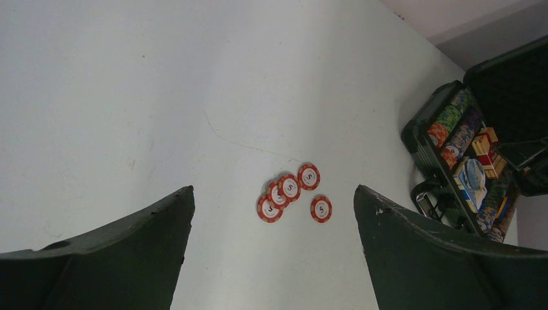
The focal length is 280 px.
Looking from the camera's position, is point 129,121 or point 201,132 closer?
point 129,121

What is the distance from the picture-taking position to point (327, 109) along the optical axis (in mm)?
456

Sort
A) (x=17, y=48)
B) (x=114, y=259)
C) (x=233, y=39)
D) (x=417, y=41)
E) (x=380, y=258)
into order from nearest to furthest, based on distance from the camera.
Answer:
(x=114, y=259) < (x=380, y=258) < (x=17, y=48) < (x=233, y=39) < (x=417, y=41)

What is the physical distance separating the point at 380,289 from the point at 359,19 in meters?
0.53

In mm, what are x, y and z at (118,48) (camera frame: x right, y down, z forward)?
(-177, -120, 310)

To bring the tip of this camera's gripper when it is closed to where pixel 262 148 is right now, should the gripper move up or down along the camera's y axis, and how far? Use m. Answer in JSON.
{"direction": "up", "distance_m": 0.029}

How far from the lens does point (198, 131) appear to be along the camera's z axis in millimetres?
344

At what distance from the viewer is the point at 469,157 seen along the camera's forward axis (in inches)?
21.41

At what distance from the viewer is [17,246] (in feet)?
0.81

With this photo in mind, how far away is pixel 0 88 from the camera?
10.07 inches

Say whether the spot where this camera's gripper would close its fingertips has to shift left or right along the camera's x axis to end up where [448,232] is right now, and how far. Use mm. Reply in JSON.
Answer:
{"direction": "right", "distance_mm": 53}

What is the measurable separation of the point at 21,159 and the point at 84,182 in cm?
5.4

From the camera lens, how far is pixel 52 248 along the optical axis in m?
0.07

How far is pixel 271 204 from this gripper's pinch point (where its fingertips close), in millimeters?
232

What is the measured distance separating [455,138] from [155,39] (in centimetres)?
55.0

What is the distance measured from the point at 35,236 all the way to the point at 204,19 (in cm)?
30.6

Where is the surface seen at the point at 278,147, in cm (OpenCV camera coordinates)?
(0.4, -1.1, 39.9)

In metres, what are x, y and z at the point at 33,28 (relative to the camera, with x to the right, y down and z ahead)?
(-0.241, -0.126, 0.275)

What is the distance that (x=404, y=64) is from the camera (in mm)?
582

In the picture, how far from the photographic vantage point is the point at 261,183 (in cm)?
37.8

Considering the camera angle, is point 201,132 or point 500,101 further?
point 500,101

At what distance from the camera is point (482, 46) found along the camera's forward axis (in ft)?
2.11

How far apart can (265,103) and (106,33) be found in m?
0.21

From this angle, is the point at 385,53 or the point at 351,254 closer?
the point at 351,254

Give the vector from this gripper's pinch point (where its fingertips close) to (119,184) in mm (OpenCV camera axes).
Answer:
(-165, 12, 144)

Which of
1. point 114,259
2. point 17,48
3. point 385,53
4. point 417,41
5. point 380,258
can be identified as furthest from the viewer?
point 417,41

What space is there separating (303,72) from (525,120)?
51.0 cm
